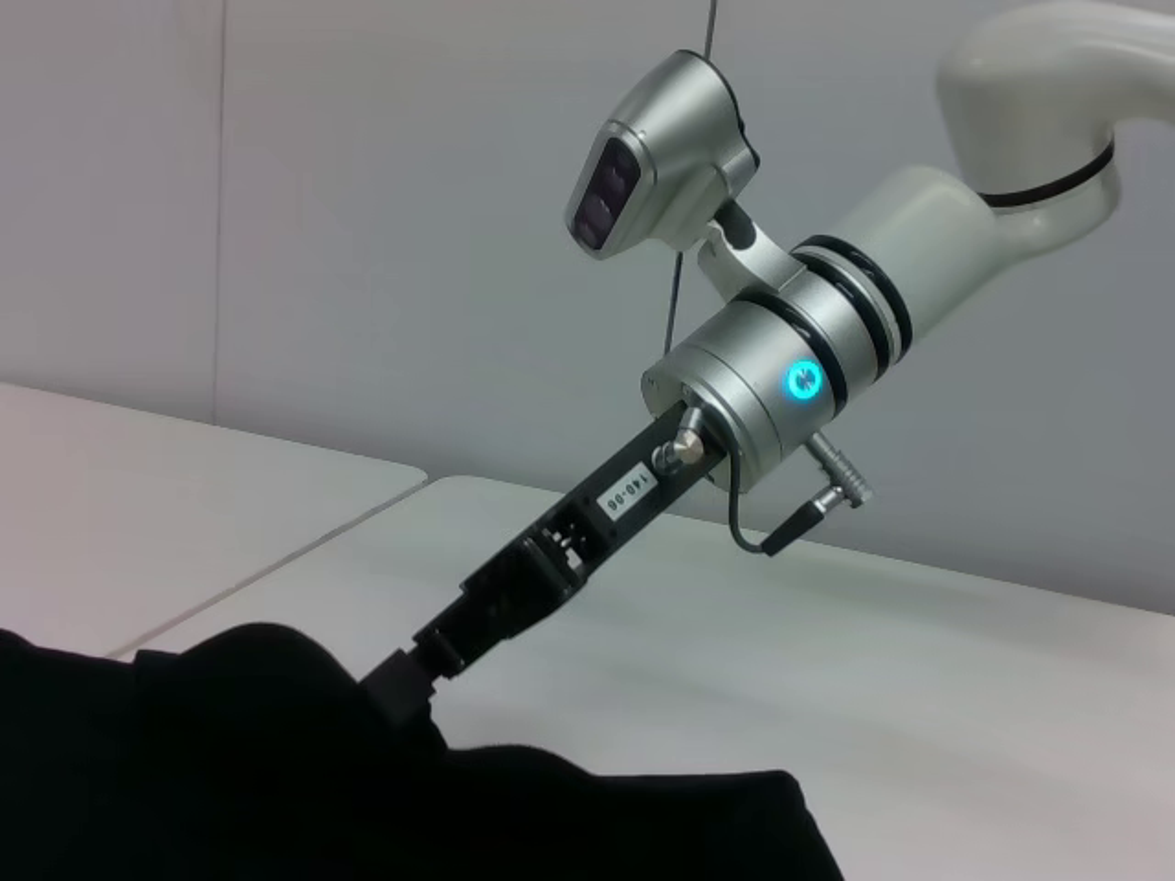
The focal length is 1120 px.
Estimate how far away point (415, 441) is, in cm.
90.2
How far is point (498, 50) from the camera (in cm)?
81.1
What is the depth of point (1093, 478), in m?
0.773
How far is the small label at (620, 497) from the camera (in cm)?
44.8
